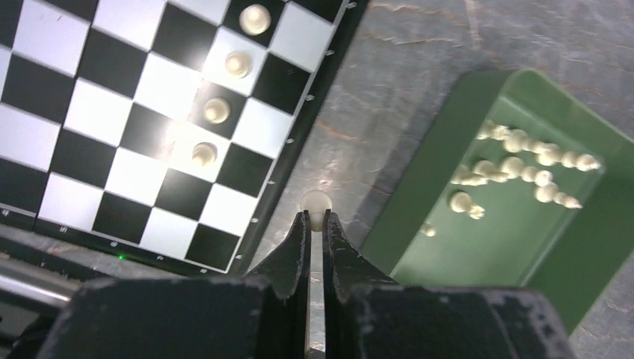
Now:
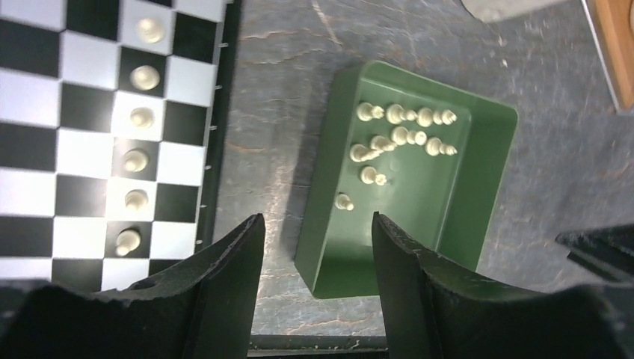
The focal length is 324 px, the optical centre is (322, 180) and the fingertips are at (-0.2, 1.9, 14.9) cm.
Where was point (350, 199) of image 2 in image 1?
[431, 223]
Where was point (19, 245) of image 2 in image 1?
[76, 166]
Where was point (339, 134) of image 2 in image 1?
[453, 148]
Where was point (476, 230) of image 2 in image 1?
[571, 306]
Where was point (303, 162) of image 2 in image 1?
[392, 166]
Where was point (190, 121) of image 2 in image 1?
[287, 83]
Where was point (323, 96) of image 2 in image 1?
[439, 97]
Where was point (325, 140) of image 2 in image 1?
[427, 150]
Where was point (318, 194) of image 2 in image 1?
[400, 207]
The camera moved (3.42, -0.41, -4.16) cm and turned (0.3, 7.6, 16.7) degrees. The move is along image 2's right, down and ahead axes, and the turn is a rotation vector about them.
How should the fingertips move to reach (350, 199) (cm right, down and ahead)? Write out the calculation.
In image 1: (431, 223)
Lens distortion: small
Corrected for the turn = (431, 223) rotated by (-0.3, -7.6, -16.7) degrees = (393, 197)
Disparity in x = 393 − 350 = 43 px
Pixels from centre = 393 − 322 = 71 px
Depth = (focal length × move right − pixels from centre × move ahead) / disparity = (324 × 3.42 − 71 × (-4.16)) / 43 = (1108.08 − (-295.36)) / 43 = 1403.44 / 43 = 32.6 cm
Right of the camera = (x − centre x) × depth / focal length = (350 − 322) × 32.6 / 324 = 2.8 cm
Down from the camera = (y − centre y) × depth / focal length = (199 − 180) × 32.6 / 324 = 1.9 cm
From the fingertips = (right, down, depth) − fingertips = (2.8, 1.9, 32.6) − (-0.2, 1.9, 14.9) = (3.0, 0.0, 17.7) cm
If I closed now, would that point be between the fingertips? no
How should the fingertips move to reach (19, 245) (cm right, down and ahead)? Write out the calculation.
In image 1: (76, 166)
Lens distortion: small, but the point shifts too little to triangulate reliably
Estimated depth ≈ 22.3 cm
Right of the camera ≈ -21.1 cm
Down from the camera ≈ 4.6 cm
From the fingertips = (right, down, depth) − fingertips = (-21.1, 4.6, 22.3) − (-0.2, 1.9, 14.9) = (-20.9, 2.7, 7.4) cm
If I closed now, would that point be between the fingertips? no
